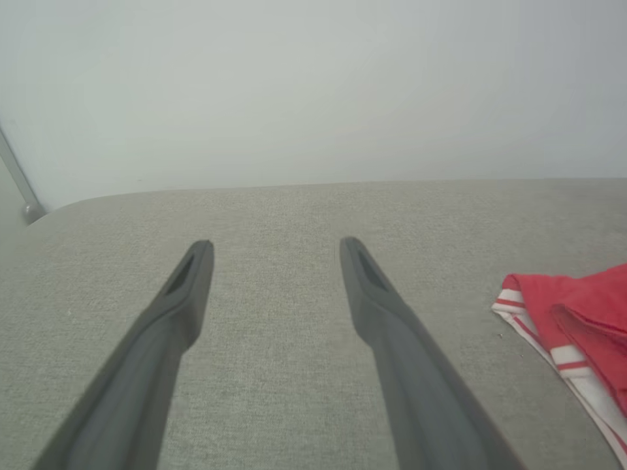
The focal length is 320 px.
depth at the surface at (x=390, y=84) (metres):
0.575
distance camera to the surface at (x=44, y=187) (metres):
0.716
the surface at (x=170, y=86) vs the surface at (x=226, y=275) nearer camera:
surface at (x=226, y=275)
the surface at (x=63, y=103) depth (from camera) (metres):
0.597
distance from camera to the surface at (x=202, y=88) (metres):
0.581
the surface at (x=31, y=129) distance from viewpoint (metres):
0.629
